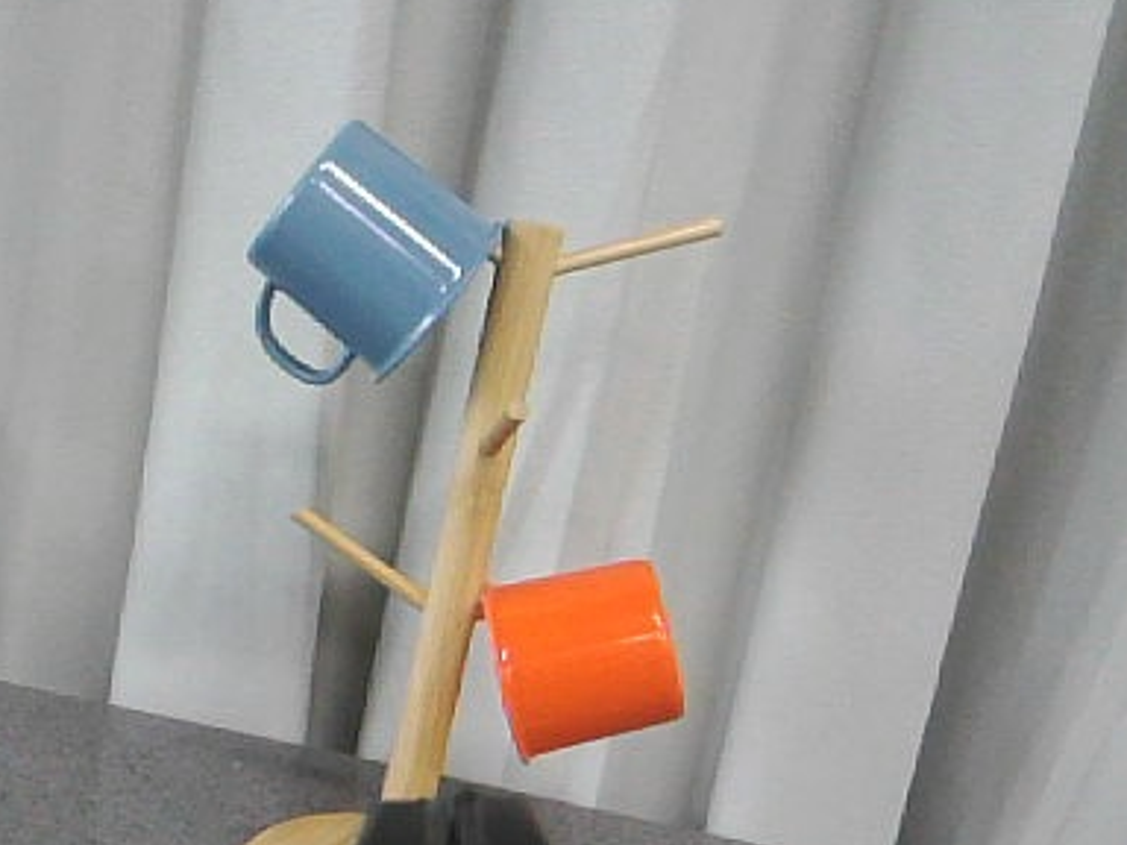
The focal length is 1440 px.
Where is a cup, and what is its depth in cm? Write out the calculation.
Location: (368, 244)
Endpoints: (279, 205), (429, 327)
Span in pixels = √((429 - 279)² + (327 - 205)²) = 193 px
Physical span ≈ 6.7 cm
Depth = focal length × physical span / span in pixels = 1440 × 6.7 / 193 = 50.0 cm
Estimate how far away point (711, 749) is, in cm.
75.2
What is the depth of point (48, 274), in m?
0.71
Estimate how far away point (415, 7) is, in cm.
66.2
